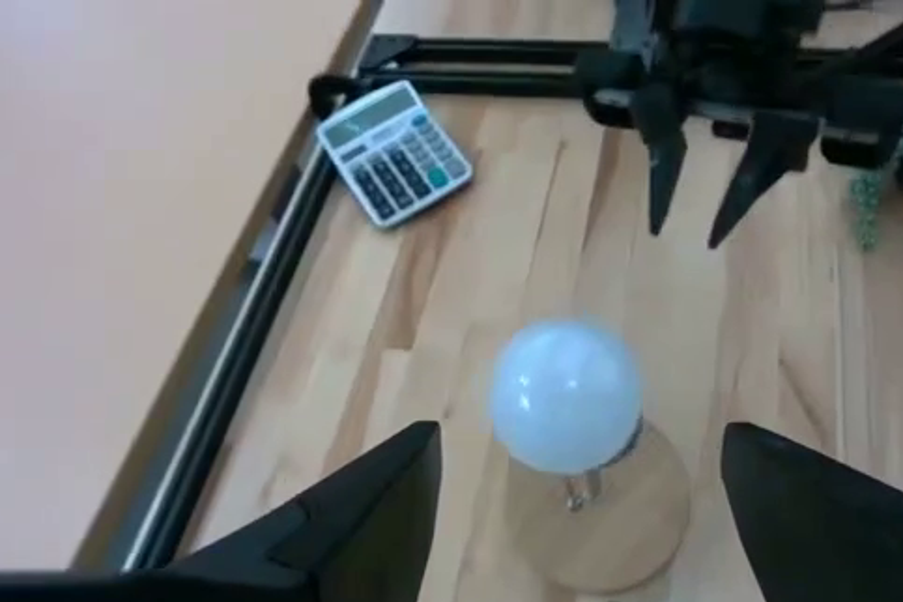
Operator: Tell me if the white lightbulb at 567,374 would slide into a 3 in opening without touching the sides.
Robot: Yes
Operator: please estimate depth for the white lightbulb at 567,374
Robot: 0.218 m
